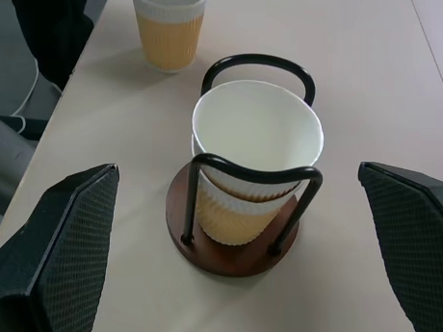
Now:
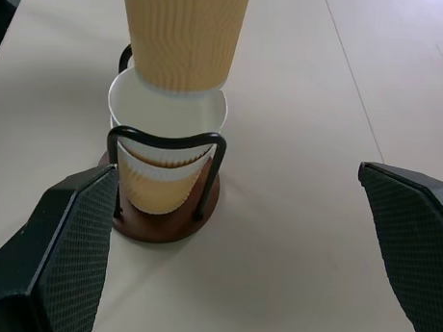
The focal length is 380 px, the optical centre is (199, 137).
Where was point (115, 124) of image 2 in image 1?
[198, 150]
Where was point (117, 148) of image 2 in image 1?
[198, 176]
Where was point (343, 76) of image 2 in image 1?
[437, 100]
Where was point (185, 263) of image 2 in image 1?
[258, 301]
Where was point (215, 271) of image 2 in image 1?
[290, 314]
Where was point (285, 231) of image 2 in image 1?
[371, 274]
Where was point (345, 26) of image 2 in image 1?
[438, 43]
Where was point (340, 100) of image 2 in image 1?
[434, 127]
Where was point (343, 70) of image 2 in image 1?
[437, 93]
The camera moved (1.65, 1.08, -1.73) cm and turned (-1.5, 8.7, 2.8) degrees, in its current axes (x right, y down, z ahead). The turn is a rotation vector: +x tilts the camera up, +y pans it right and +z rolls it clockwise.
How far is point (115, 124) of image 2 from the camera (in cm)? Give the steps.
In image 1: (198, 150)
Lens distortion: small
Corrected for the turn = (198, 150) rotated by (1.5, -8.7, -2.8) degrees = (140, 142)
Shift in x = 140 - 115 = 25 px
Pixels from centre = 140 - 199 = -59 px
Depth = (focal length * move right - pixels from centre * move ahead) / shift = (380 * 1.65 - (-59) * (-1.73)) / 25 = (627 - 102.07) / 25 = 524.93 / 25 = 21.0 cm
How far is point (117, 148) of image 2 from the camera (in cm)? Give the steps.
In image 1: (198, 176)
Lens distortion: small
Corrected for the turn = (198, 176) rotated by (1.5, -8.7, -2.8) degrees = (142, 168)
Shift in x = 142 - 117 = 25 px
Pixels from centre = 142 - 199 = -57 px
Depth = (focal length * move right - pixels from centre * move ahead) / shift = (380 * 1.65 - (-57) * (-1.73)) / 25 = (627 - 98.61) / 25 = 528.39 / 25 = 21.1 cm
